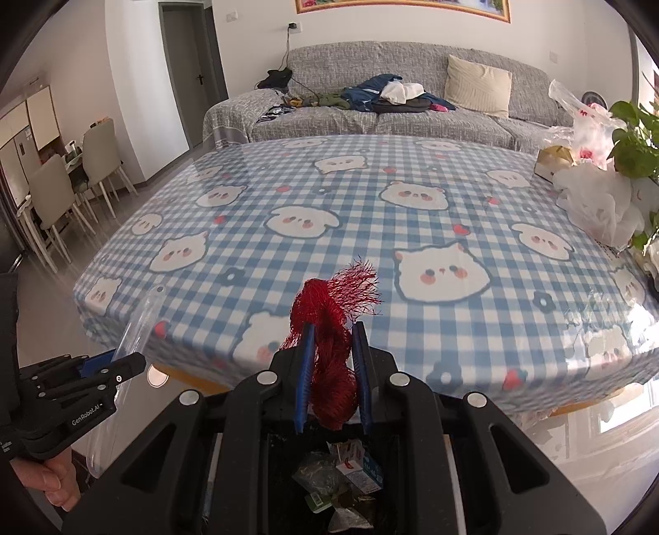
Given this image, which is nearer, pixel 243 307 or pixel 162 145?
pixel 243 307

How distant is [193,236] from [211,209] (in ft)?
0.246

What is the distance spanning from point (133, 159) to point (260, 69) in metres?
1.638

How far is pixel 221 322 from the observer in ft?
0.735

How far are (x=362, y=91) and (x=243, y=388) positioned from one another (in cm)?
142.4

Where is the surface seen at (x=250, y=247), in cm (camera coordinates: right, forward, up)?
(-10.6, 30.1, 2.5)

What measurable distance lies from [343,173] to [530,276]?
336 mm

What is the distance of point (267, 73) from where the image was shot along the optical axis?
4.879ft

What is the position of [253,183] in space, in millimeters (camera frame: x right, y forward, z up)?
(-154, 439, 157)

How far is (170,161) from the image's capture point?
2.316 metres

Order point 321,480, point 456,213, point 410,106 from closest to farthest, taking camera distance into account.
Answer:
point 456,213 < point 321,480 < point 410,106

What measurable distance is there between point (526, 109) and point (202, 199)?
6.241 ft

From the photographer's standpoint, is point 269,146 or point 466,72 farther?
point 466,72

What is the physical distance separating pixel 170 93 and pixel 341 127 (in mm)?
2578

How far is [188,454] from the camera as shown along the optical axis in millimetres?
41

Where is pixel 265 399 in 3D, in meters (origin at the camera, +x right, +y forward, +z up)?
(-0.021, 0.066, -0.039)

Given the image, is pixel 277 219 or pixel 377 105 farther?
pixel 377 105

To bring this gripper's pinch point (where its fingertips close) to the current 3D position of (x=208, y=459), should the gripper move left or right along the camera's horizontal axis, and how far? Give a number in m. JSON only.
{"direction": "left", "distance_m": 0.038}

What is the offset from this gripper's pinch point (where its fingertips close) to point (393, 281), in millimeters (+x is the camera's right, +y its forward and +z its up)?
(55, 113, 24)

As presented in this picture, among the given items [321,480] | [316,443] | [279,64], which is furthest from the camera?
[279,64]

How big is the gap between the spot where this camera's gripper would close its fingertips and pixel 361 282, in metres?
0.033

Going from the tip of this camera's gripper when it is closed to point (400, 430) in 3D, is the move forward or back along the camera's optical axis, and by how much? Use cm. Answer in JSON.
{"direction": "back", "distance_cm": 6.8}

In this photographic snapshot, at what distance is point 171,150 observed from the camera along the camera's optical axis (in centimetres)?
229.2

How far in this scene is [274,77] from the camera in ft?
4.532

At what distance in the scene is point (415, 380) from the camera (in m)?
0.072

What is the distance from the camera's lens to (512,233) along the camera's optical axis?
0.276 metres

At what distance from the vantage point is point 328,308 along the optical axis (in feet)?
0.402
